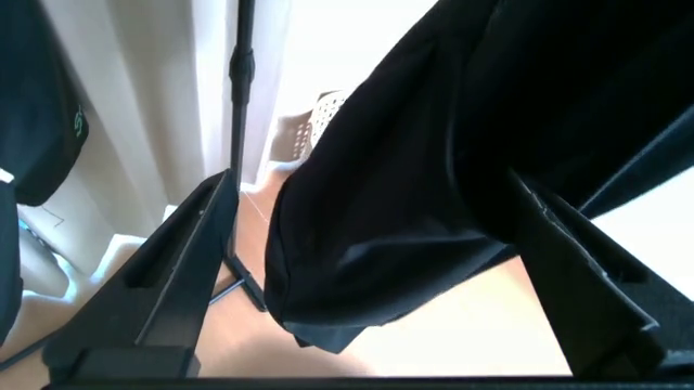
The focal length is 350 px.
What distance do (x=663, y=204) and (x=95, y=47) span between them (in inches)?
55.98

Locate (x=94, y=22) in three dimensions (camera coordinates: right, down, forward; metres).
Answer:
(-0.354, -0.246, 0.497)

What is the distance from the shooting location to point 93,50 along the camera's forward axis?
52.5 cm

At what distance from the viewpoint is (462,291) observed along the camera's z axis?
4.376 feet

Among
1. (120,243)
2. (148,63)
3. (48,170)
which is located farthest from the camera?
(120,243)

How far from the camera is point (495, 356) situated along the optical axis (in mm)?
1233

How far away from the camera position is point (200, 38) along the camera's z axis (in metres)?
0.62

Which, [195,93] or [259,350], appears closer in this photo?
[195,93]

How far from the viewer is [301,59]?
0.87 metres

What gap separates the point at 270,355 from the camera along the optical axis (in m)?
1.04

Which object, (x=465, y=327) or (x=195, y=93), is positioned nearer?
(x=195, y=93)

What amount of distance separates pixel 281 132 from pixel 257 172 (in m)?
0.18

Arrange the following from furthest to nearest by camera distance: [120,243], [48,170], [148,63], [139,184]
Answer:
[120,243]
[139,184]
[148,63]
[48,170]

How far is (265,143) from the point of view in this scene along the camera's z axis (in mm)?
1083

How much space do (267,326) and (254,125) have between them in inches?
23.94

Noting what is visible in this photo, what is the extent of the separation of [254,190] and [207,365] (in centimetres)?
59.8

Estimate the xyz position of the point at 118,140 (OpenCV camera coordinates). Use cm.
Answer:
(-44.7, -10.8, 69.6)

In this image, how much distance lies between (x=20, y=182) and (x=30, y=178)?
1.9cm

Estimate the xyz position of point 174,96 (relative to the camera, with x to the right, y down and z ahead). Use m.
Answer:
(-0.336, -0.194, 0.695)

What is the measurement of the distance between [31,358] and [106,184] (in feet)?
1.72

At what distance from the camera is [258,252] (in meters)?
1.19

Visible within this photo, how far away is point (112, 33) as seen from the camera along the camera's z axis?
1.734 ft

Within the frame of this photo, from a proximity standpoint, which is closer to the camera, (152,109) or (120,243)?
(152,109)
